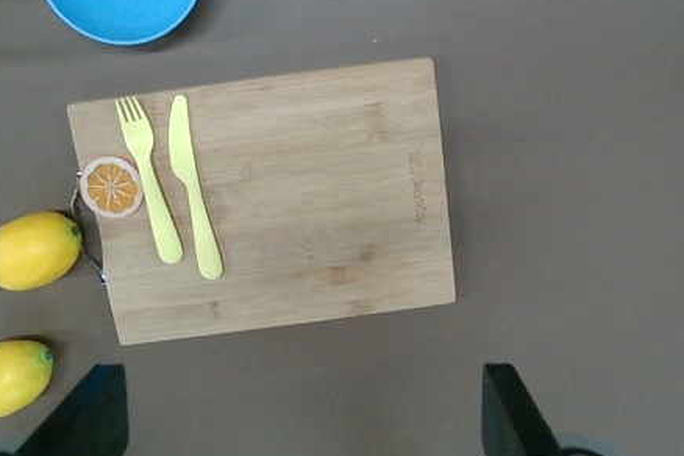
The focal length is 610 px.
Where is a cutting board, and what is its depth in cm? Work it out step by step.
Pixel: (319, 164)
Endpoints: (97, 223), (444, 180)
Span in pixels = sqrt((444 - 97)^2 + (223 - 180)^2) = 350 px
True span: about 32.3 cm
Distance from the camera = focal length * true span / span in pixels = 610 * 32.3 / 350 = 56.3 cm
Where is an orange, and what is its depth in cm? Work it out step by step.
Pixel: (111, 189)
Endpoints: (80, 187), (141, 187)
Span in pixels = 141 - 80 = 61 px
True span: about 5.5 cm
Distance from the camera = focal length * true span / span in pixels = 610 * 5.5 / 61 = 55.0 cm
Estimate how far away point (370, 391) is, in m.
0.614
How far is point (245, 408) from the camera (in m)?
0.614
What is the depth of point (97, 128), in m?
0.540
